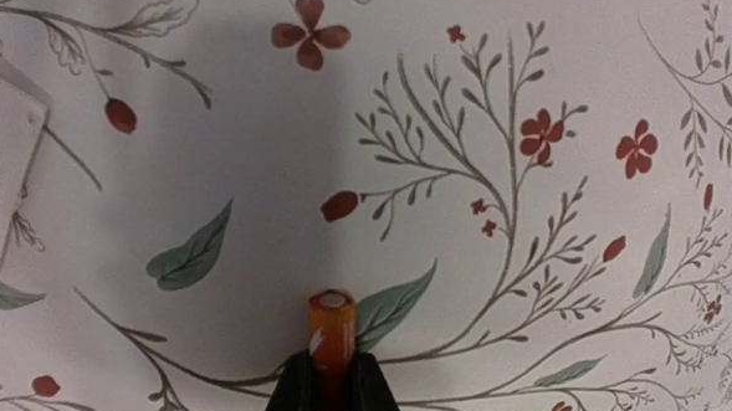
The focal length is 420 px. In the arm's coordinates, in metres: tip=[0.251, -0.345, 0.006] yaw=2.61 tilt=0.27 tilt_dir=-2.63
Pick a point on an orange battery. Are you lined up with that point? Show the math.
Orange battery: pixel (332, 307)
Where the gripper would land: (332, 374)
Error right in the picture ≈ 0.000 m
Error up in the picture ≈ 0.021 m
Picture right, in the arm's axes = (cos(yaw), sin(yaw)) = (cos(2.61), sin(2.61)) = (-0.862, 0.507)
Picture up, in the arm's axes = (-sin(yaw), cos(yaw)) = (-0.507, -0.862)
Move = error right × picture right + error up × picture up = 0.000 × (-0.862, 0.507) + 0.021 × (-0.507, -0.862) = (-0.011, -0.018) m
New position = tip + move = (0.251, -0.345) + (-0.011, -0.018) = (0.240, -0.363) m
Length of the move = √((-0.011)² + (-0.018)²) = 0.021 m
Lined up (within 0.02 m)? 0.021 ≥ 0.02, so no
